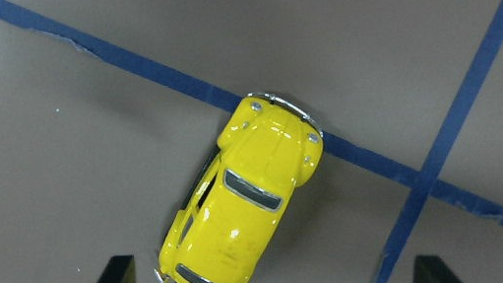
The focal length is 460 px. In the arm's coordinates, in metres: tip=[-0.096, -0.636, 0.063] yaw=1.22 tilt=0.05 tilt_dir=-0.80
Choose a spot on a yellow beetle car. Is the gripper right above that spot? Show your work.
Yellow beetle car: at (267, 154)
Where the gripper would land: (265, 215)
Gap right in the picture ≈ 0.001 m
Gap up in the picture ≈ 0.027 m
Picture right, in the arm's axes = (cos(yaw), sin(yaw)) = (cos(1.22), sin(1.22)) = (0.344, 0.939)
Picture up, in the arm's axes = (-sin(yaw), cos(yaw)) = (-0.939, 0.344)
Move = gap right × picture right + gap up × picture up = 0.001 × (0.344, 0.939) + 0.027 × (-0.939, 0.344) = (-0.025, 0.010) m
New position = tip + move = (-0.096, -0.636) + (-0.025, 0.010) = (-0.121, -0.626) m
Length of the move = √((-0.025)² + 0.010²) = 0.027 m
Lined up (within 0.02 m)? 0.027 ≥ 0.02, so no
